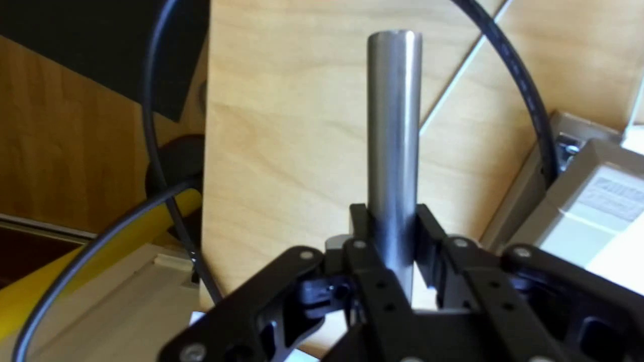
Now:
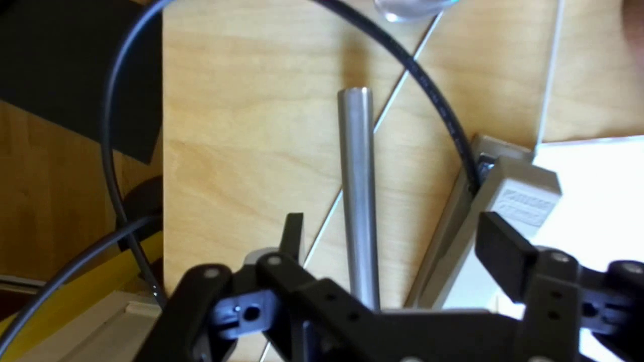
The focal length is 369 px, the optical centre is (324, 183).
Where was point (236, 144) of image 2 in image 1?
[284, 110]
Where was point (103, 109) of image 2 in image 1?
[146, 67]
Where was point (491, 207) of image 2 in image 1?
[577, 196]
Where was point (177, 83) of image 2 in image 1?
[224, 41]
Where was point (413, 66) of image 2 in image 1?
[495, 31]
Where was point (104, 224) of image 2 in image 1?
[134, 180]
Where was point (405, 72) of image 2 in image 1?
[482, 38]
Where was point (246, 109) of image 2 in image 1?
[297, 73]
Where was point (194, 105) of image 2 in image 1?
[241, 67]
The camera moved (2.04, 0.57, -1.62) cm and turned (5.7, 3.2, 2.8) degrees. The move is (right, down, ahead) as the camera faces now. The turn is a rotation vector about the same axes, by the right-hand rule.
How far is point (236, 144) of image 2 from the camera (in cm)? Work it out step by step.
Same point in image 1: (284, 110)
Lens distortion: small
Without the rotation = (284, 110) rotated by (-5.7, -3.2, -2.8) degrees = (261, 150)
Shift in x = 261 - 236 = 25 px
Pixels from centre = 261 - 324 = -63 px
Depth = (focal length × move right - pixels from centre × move ahead) / shift = (369 × 2.04 - (-63) × (-1.62)) / 25 = (752.76 - 102.06) / 25 = 650.7 / 25 = 26.0 cm
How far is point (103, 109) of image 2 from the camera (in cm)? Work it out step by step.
Same point in image 1: (146, 67)
Lens distortion: small
Without the rotation = (146, 67) rotated by (-5.7, -3.2, -2.8) degrees = (120, 113)
Shift in x = 120 - 103 = 17 px
Pixels from centre = 120 - 324 = -204 px
Depth = (focal length × move right - pixels from centre × move ahead) / shift = (369 × 2.04 - (-204) × (-1.62)) / 17 = (752.76 - 330.48) / 17 = 422.28 / 17 = 24.8 cm
